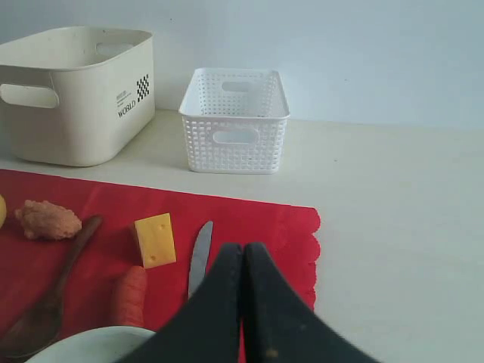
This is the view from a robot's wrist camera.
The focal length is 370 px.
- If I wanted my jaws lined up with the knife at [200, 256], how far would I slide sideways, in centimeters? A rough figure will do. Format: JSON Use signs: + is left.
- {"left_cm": 4}
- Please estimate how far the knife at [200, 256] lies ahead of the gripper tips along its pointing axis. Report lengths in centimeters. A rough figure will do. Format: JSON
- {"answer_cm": 22}
